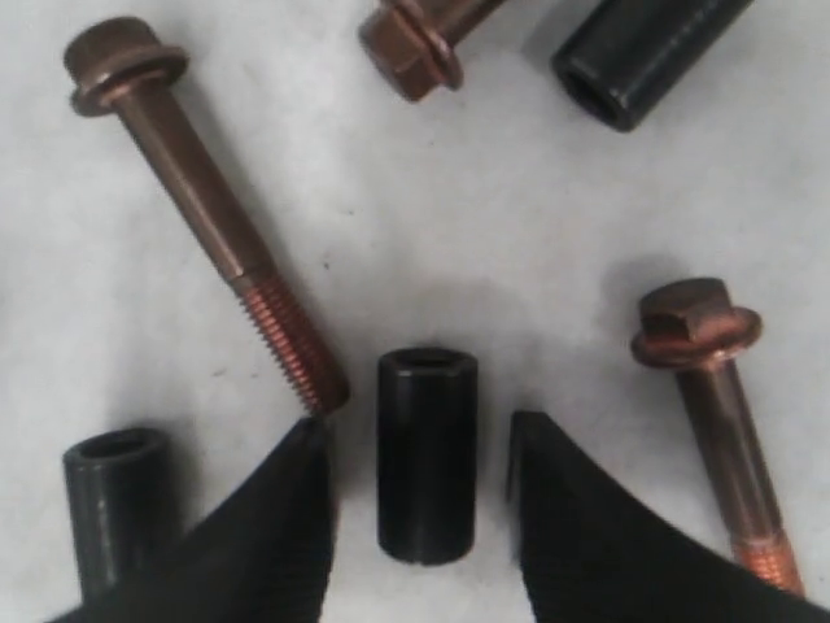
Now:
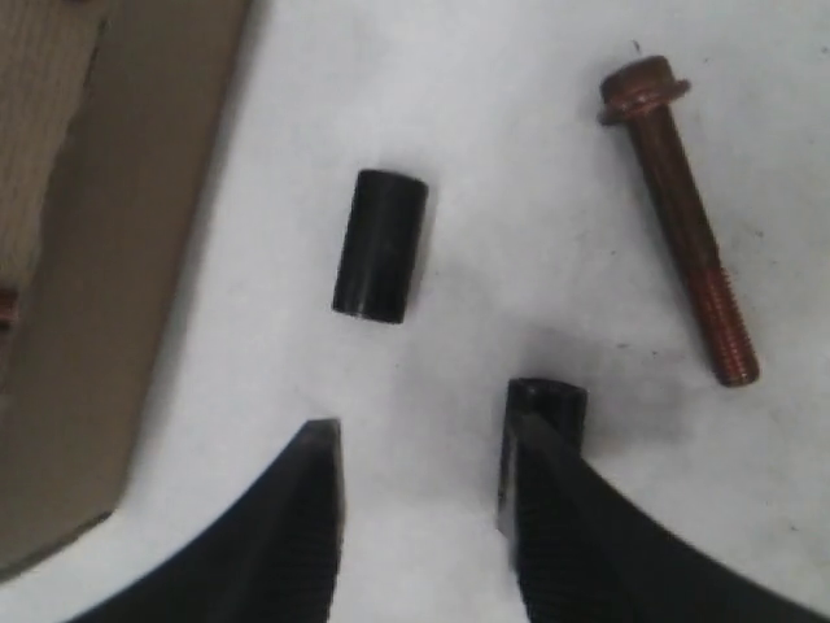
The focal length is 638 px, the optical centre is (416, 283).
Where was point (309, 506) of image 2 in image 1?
on the gripper
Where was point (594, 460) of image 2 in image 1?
[208, 509]
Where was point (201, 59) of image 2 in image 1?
out of view
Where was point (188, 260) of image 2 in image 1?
out of view
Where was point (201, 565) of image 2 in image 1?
on the gripper
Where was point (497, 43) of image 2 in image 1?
out of view
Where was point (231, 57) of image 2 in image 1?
out of view
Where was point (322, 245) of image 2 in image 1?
out of view
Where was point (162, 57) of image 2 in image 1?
out of view
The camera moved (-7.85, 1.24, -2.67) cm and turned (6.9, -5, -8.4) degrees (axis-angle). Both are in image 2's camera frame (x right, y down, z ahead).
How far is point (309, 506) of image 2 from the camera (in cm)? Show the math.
Match in image 1: it moves with the camera, so can't triangulate
Depth ≈ 9.0 cm
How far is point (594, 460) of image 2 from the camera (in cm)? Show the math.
Match in image 1: (208, 509)
Lens distortion: small
Without the rotation = (208, 509) rotated by (-6.9, 5, 8.4) degrees = (223, 562)
Shift in x = 223 - 594 = -371 px
Pixels from centre = 223 - 416 = -193 px
Depth = (focal length * move right - pixels from centre * move ahead) / shift = (638 * (-7.85) - (-193) * (-2.67)) / (-371) = (-5008.3 - 515.31) / (-371) = -5523.61 / (-371) = 14.9 cm
